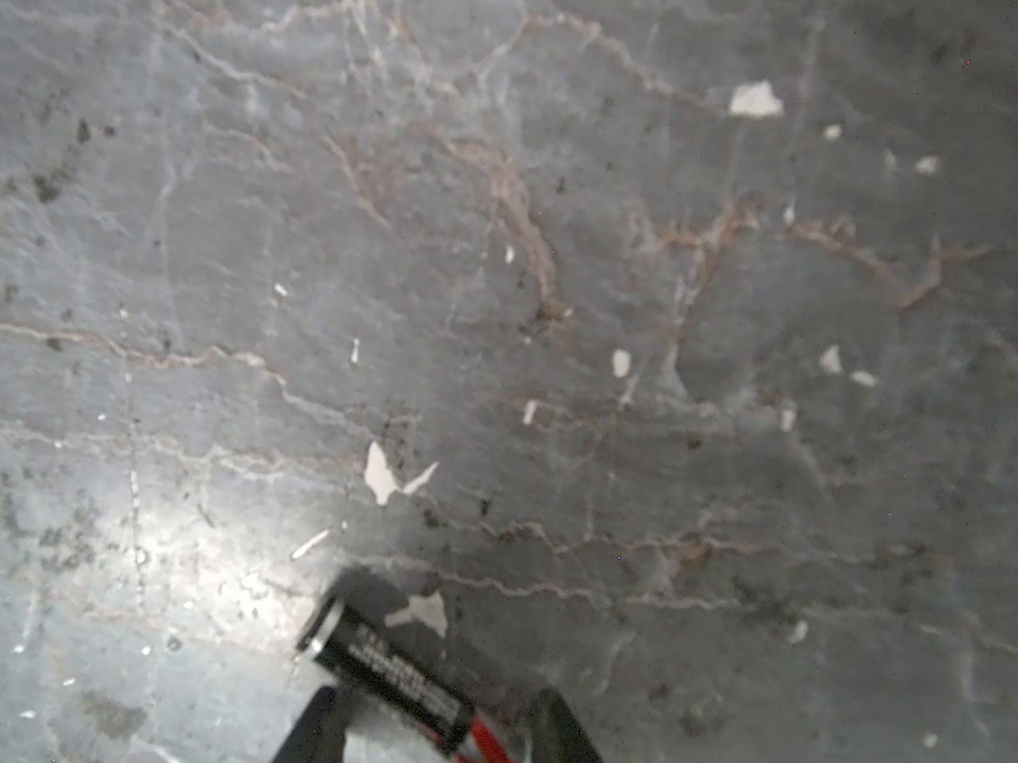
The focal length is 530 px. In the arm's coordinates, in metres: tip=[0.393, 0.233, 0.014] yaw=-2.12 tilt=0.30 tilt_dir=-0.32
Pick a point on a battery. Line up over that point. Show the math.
Battery: pixel (345, 643)
Going straight down, the gripper lands at: (432, 713)
Offset right in the picture: about -0.015 m
Offset up in the picture: about 0.013 m
Picture right, in the arm's axes = (cos(yaw), sin(yaw)) = (cos(-2.12), sin(-2.12)) = (-0.522, -0.853)
Picture up, in the arm's axes = (-sin(yaw), cos(yaw)) = (0.853, -0.522)
Move = offset right * picture right + offset up * picture up = -0.015 * (-0.522, -0.853) + 0.013 * (0.853, -0.522) = (0.019, 0.006) m
Goal = tip + move = (0.393, 0.233) + (0.019, 0.006) = (0.412, 0.239) m
Length of the move = sqrt(0.019^2 + 0.006^2) = 0.01992 m
Already lined up (within 0.02 m)? 0.01992 < 0.02, so yes
